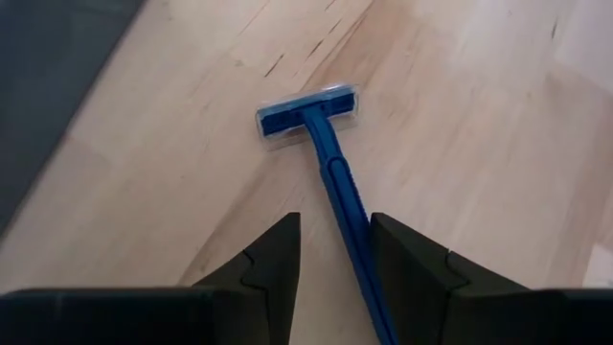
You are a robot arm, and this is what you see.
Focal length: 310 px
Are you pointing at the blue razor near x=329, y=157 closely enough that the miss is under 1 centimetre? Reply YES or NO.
NO

